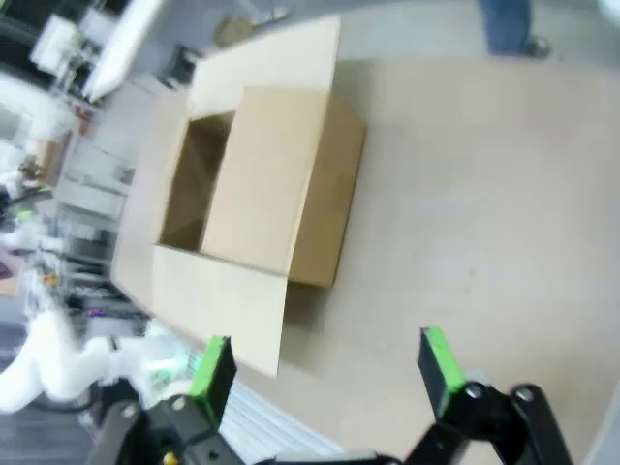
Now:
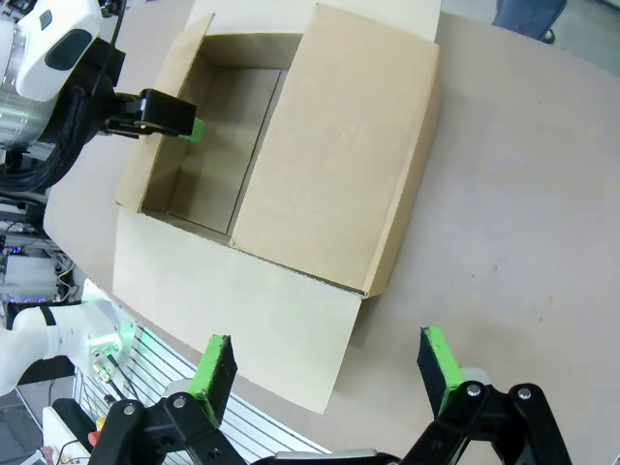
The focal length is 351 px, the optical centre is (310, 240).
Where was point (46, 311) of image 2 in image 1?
[110, 340]
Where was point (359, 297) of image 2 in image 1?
[286, 280]
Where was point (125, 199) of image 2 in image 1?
[153, 238]
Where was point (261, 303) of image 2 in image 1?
[234, 296]
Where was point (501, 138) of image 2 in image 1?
[412, 146]
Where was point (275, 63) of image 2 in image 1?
hidden
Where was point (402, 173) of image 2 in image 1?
[304, 188]
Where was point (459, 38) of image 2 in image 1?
[378, 76]
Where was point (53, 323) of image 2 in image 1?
[115, 348]
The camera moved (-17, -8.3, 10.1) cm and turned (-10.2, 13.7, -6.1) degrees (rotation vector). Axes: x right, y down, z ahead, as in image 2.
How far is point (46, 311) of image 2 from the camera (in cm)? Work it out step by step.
Same point in image 1: (110, 340)
Lens distortion: too large to triangulate
Depth by eye: about 56.8 cm
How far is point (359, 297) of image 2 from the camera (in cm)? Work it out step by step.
Same point in image 1: (286, 280)
Lens distortion: small
Without the rotation = (286, 280) rotated by (10.2, -13.7, 6.1) degrees = (198, 210)
Disparity in x = 198 - 359 = -161 px
Pixels from centre = 198 - 310 = -112 px
Depth = (focal length * move right - pixels from centre * move ahead) / disparity = (351 * (-17) - (-112) * 10.1) / (-161) = (-5967 - (-1131.2)) / (-161) = -4835.8 / (-161) = 30.0 cm
